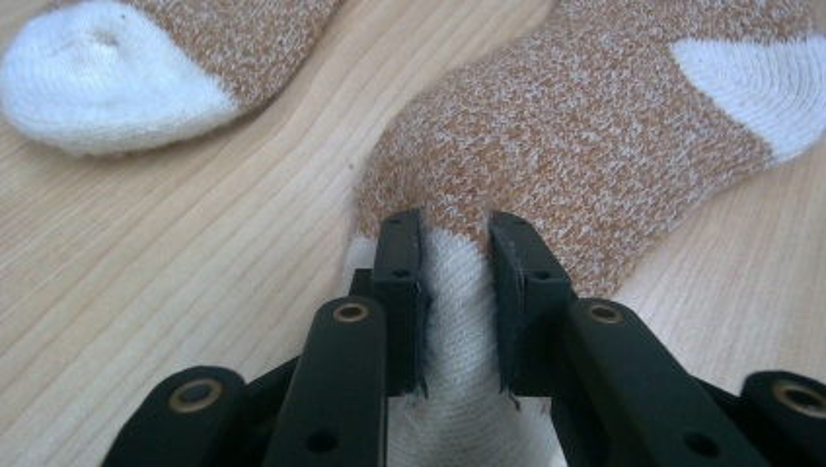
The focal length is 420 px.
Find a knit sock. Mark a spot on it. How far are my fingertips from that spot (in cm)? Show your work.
Where the fingertips would meet: at (449, 261), depth ≈ 11.4 cm
Knit sock: at (655, 98), depth ≈ 13.6 cm
Forward = object depth - fingertip depth = 13.6 - 11.4 = 2.2 cm
Right of the fingertips ≈ 6.9 cm
Down from the fingertips ≈ -5.2 cm
Distance = sqrt(forward^2 + right^2 + down^2) = sqrt(2.2^2 + 6.9^2 + (-5.2)^2) = 8.9 cm
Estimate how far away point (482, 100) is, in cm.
11.9
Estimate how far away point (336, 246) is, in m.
0.124
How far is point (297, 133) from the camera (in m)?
0.145
